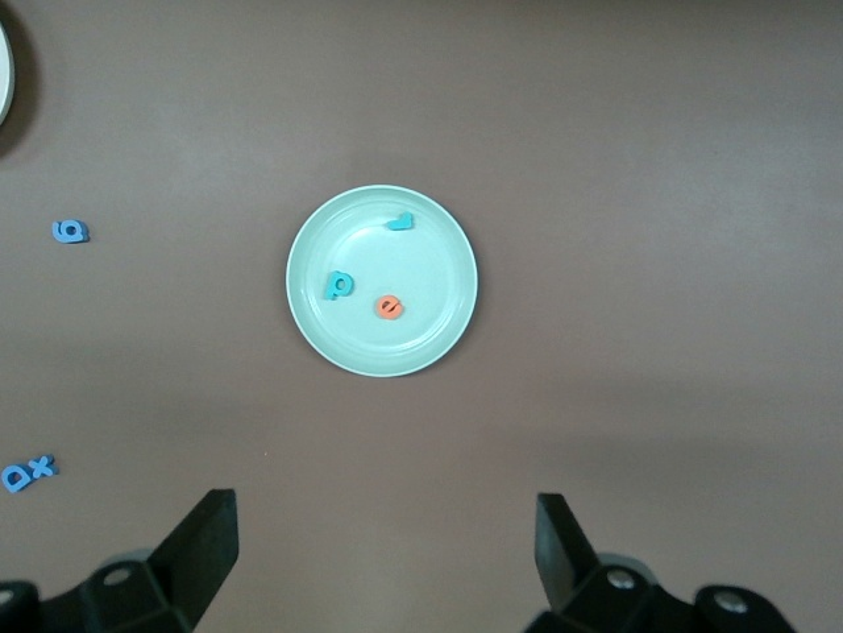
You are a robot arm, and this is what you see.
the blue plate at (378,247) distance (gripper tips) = 15.9 in
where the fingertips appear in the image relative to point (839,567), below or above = above
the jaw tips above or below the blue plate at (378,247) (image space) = below
